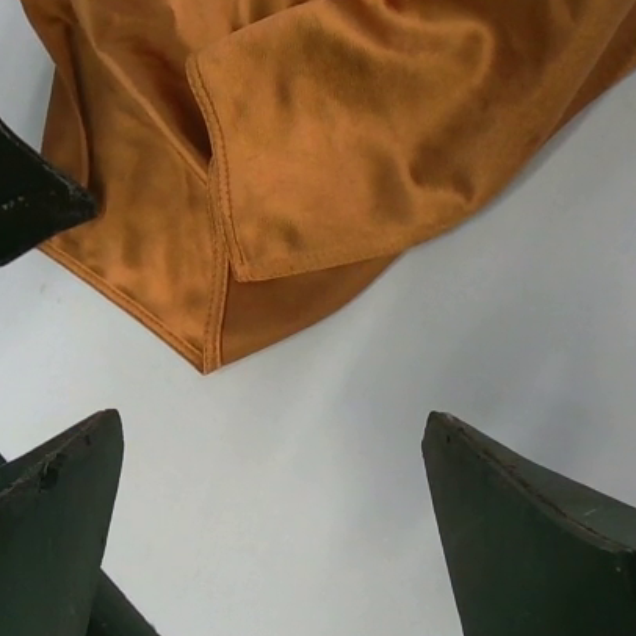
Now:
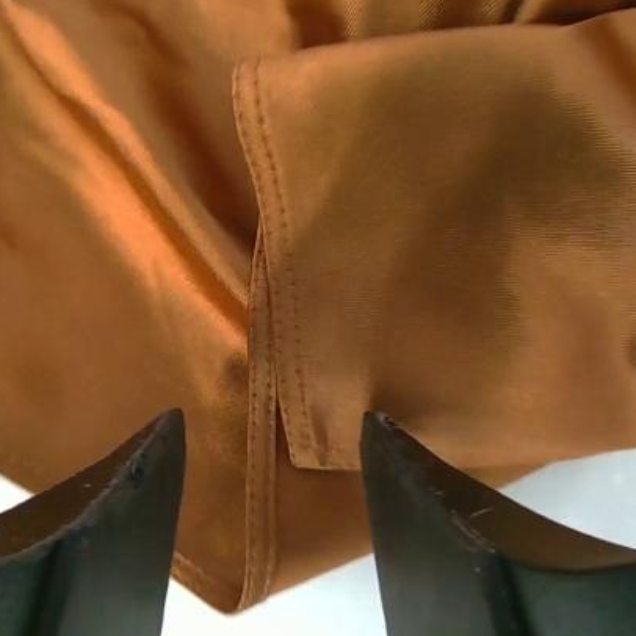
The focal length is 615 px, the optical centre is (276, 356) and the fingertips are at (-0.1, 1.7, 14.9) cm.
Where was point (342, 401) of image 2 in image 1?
[256, 236]
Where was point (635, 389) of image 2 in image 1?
[418, 195]
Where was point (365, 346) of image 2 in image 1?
[268, 201]
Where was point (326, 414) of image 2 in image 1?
[249, 246]
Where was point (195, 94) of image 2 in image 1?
[176, 79]
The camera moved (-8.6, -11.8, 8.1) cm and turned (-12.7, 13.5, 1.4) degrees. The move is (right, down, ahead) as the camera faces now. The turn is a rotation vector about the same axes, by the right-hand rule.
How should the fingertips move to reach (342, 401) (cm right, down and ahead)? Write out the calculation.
Match in image 1: (256, 236)
Lens distortion: small
Without the rotation = (256, 236) rotated by (12.7, -13.5, -1.4) degrees = (94, 79)
Parallax in y = 79 - 401 = -322 px
Pixels from centre = 79 - 356 = -277 px
Depth = (focal length · move down - pixels from centre · move ahead) / parallax = (615 · (-11.8) - (-277) · 8.1) / (-322) = (-7257 - (-2243.7)) / (-322) = -5013.3 / (-322) = 15.6 cm
Right of the camera = (x - centre x) · depth / focal length = (342 - 276) · 15.6 / 615 = 1.7 cm
Down from the camera = (y - centre y) · depth / focal length = (401 - 356) · 15.6 / 615 = 1.1 cm
From the fingertips = (right, down, depth) - fingertips = (1.7, 1.1, 15.6) - (-0.1, 1.7, 14.9) = (1.8, -0.6, 0.7) cm
Is that point where the fingertips would close? maybe
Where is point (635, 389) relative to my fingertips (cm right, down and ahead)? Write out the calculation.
Match in image 1: (418, 195)
Lens distortion: small
Without the rotation = (418, 195) rotated by (12.7, -13.5, -1.4) degrees = (270, 42)
Parallax in x = 270 - 635 = -365 px
Pixels from centre = 270 - 276 = -6 px
Depth = (focal length · move right - pixels from centre · move ahead) / parallax = (615 · (-8.6) - (-6) · 8.1) / (-365) = (-5289 - (-48.6)) / (-365) = -5240.4 / (-365) = 14.4 cm
Right of the camera = (x - centre x) · depth / focal length = (635 - 276) · 14.4 / 615 = 8.4 cm
Down from the camera = (y - centre y) · depth / focal length = (389 - 356) · 14.4 / 615 = 0.8 cm
From the fingertips = (right, down, depth) - fingertips = (8.4, 0.8, 14.4) - (-0.1, 1.7, 14.9) = (8.5, -0.9, -0.5) cm
Is that point where the fingertips would close? no
